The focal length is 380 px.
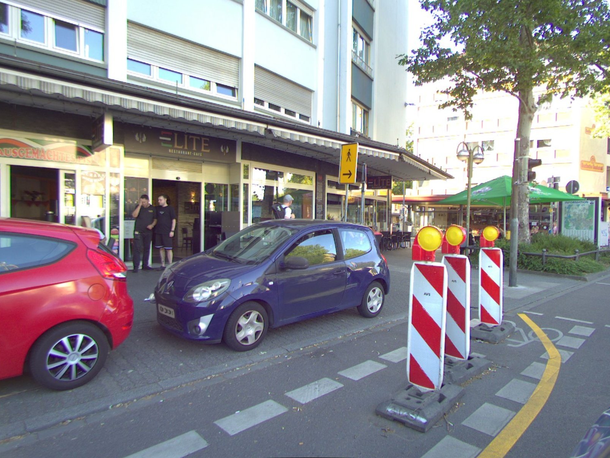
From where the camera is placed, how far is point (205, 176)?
11.0m

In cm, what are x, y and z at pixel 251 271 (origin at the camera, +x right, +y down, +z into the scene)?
(-63, 48, 449)

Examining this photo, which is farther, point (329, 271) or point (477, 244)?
point (477, 244)

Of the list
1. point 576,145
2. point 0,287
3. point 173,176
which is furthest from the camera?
point 576,145

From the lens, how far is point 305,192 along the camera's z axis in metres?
13.9

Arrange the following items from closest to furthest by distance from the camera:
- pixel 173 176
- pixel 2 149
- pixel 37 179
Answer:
pixel 2 149, pixel 173 176, pixel 37 179

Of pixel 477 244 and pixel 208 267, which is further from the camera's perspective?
pixel 477 244

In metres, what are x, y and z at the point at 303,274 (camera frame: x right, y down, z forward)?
(-0.02, 0.57, 4.90)

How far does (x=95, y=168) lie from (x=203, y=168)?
3.00 metres

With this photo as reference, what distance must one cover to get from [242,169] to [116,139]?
3.36 meters

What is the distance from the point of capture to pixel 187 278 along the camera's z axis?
445cm

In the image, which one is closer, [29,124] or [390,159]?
[29,124]

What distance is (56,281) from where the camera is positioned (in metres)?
3.28

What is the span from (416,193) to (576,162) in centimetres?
1193

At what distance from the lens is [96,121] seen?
7.95 m

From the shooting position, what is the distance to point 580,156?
1117 inches

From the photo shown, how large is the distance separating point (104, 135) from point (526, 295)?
8830mm

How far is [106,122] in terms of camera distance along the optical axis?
24.3 feet

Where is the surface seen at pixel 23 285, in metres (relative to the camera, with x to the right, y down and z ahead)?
(-2.28, 0.44, 3.11)

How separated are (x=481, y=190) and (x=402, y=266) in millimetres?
6108

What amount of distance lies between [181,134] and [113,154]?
1.73 meters

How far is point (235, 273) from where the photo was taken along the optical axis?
14.3 ft

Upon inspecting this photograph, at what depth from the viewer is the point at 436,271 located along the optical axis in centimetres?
1068
